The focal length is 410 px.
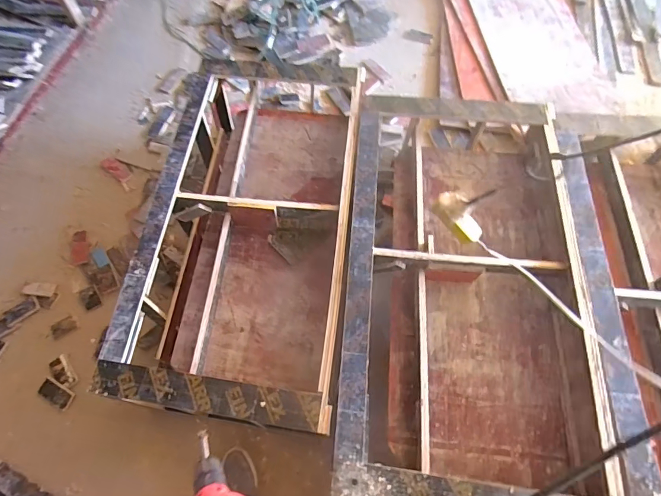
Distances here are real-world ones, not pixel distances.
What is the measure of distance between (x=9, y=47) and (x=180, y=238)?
1429mm

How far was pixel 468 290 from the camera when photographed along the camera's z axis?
4.223 feet

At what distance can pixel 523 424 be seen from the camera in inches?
44.95

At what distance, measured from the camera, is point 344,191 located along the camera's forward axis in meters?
1.247

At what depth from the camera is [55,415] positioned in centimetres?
132.1

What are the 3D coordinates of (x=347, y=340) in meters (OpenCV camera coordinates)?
(0.040, 0.234, 1.056)

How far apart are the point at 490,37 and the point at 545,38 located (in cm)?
25.1

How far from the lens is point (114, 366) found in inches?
39.31

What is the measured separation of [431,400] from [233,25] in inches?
81.81

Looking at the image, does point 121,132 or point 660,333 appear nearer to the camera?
point 660,333

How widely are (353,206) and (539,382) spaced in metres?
0.699

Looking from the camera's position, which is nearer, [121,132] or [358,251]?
[358,251]

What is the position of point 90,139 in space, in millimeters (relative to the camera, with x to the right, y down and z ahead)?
(-1218, -553, 1976)

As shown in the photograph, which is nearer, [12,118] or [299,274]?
[299,274]

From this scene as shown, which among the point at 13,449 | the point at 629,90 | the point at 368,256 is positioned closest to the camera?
the point at 368,256

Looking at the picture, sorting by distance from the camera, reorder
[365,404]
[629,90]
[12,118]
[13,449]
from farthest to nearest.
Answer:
[629,90] > [12,118] > [13,449] > [365,404]

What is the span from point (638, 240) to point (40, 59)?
2640 millimetres

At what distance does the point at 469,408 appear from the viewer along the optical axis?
113.9 cm

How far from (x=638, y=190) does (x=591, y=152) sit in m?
0.189

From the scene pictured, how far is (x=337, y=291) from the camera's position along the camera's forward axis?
3.704ft

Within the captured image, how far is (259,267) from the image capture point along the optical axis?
4.301 ft

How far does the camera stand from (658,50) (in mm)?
2101

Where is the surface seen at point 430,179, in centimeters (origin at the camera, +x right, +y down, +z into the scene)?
(31.9, -22.3, 138.2)
